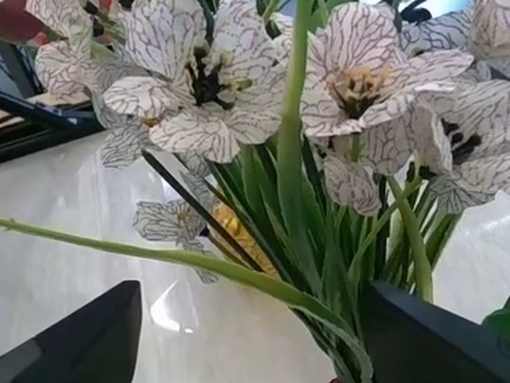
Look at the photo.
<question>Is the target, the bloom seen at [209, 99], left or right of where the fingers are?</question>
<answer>Left</answer>
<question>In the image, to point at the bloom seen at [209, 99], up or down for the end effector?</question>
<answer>Up</answer>
